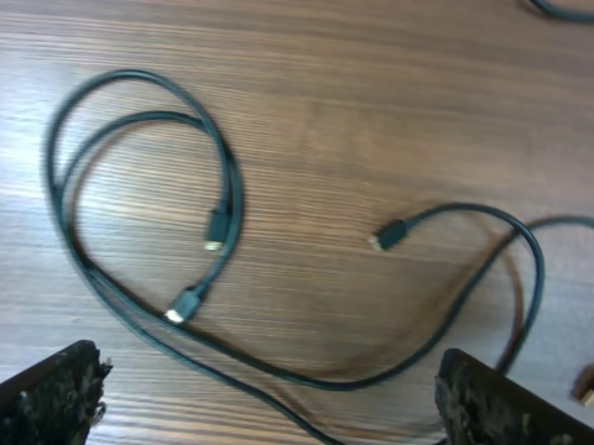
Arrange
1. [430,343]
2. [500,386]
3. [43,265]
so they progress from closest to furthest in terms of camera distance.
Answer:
[500,386] < [43,265] < [430,343]

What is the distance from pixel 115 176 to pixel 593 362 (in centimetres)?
37.9

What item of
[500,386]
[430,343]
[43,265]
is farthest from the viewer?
[430,343]

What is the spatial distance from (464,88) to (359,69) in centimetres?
8.0

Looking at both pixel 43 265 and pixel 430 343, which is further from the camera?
pixel 430 343

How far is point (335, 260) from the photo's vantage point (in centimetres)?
28.8

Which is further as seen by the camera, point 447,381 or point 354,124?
point 354,124

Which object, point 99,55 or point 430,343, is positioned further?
point 430,343

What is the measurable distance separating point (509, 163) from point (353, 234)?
13.0 cm

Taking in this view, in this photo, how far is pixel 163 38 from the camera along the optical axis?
0.272 m

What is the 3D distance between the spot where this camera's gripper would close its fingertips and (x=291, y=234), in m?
0.191

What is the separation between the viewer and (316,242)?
286 mm

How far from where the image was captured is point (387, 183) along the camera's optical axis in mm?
293

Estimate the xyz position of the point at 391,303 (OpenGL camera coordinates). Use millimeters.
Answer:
(68, -59, -294)

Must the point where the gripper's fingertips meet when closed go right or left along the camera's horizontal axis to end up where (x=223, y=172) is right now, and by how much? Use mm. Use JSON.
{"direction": "left", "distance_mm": 44}

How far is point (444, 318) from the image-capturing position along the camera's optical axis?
299 millimetres

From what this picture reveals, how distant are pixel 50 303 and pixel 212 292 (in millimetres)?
110

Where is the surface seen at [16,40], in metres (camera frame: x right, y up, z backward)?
(-0.190, 0.124, -0.258)

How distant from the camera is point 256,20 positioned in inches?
11.03

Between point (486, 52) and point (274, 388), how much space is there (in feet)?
0.953

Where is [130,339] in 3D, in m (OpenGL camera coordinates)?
(-0.115, -0.081, -0.269)

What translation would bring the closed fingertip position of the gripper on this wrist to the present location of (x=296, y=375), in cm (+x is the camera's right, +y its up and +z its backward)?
(0.6, -7.4, -18.8)

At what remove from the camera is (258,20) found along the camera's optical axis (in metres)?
0.280

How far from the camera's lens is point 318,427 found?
0.942 feet

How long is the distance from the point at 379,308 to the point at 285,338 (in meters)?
0.071

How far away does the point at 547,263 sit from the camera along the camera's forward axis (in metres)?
0.310

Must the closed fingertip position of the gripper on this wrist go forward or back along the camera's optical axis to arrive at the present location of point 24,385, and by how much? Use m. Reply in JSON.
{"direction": "back", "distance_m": 0.029}
